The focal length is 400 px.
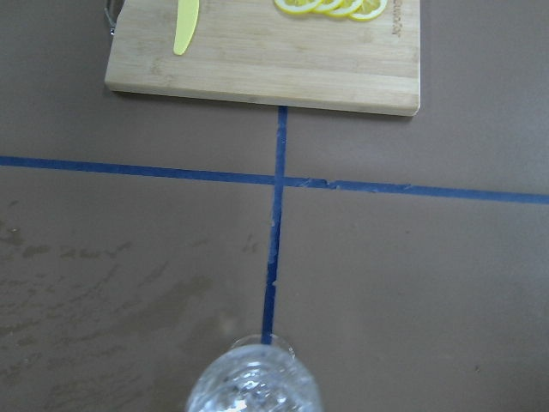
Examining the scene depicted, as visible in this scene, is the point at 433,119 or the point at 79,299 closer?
the point at 79,299

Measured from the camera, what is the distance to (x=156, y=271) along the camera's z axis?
38.3 centimetres

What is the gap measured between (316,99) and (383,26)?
4.59 inches

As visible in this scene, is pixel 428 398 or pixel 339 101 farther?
pixel 339 101

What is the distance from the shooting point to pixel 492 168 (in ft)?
1.371

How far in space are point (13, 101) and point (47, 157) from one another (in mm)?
77

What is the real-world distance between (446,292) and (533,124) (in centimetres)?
21.2

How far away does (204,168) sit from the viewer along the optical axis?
409 millimetres

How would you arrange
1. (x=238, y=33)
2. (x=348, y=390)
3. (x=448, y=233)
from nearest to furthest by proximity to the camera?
(x=348, y=390), (x=448, y=233), (x=238, y=33)

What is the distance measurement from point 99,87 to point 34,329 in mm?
252

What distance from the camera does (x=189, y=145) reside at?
414 millimetres

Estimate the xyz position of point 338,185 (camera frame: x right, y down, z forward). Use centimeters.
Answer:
(6.5, -1.9, 40.9)

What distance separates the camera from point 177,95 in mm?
418

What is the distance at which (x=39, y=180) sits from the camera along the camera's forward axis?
40.1cm

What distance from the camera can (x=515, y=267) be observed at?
0.394 metres

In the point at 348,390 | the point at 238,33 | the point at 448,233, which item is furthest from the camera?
the point at 238,33

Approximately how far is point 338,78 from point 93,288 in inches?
12.73

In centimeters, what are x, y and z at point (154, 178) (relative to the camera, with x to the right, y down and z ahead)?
(-12.3, -2.6, 40.5)

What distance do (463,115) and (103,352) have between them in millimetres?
436

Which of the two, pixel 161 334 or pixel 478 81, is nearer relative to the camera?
pixel 161 334

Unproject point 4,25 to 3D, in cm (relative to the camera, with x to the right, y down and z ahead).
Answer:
(-30.3, -20.1, 44.1)

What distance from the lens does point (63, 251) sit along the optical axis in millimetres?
385

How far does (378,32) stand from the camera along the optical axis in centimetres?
43.2
